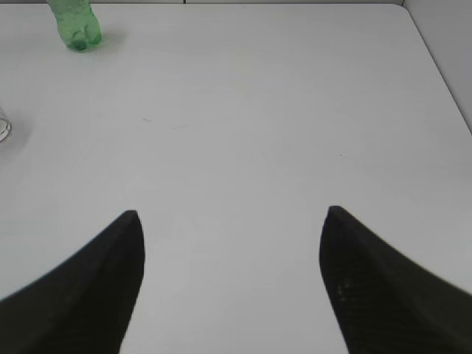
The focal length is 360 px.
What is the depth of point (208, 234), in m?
0.369
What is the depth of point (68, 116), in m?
0.468
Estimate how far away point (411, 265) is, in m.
0.085
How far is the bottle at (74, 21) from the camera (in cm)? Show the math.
True span ≈ 5.3 cm
Edge pixels: (57, 28), (93, 15)
Span in the image = √((93 - 57)² + (28 - 15)²) = 38 px
Depth = focal length · true span / span in the image = 360 · 5.3 / 38 = 50.2 cm
